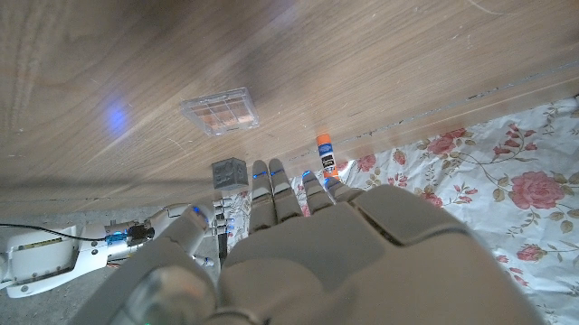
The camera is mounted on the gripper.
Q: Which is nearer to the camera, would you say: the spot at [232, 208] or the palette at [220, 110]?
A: It looks like the palette at [220, 110] is nearer.
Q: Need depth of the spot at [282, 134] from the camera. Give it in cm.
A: It's roughly 35 cm from the lens.
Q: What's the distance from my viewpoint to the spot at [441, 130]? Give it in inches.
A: Looks like 21 in.
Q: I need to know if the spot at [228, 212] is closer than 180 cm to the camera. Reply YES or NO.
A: YES
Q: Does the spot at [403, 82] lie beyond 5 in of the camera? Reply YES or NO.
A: YES
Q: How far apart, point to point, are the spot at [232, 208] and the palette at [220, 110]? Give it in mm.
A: Around 861 mm, point to point.
